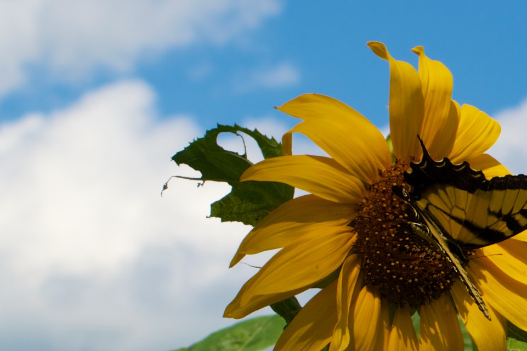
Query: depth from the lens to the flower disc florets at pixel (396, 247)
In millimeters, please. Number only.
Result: 560
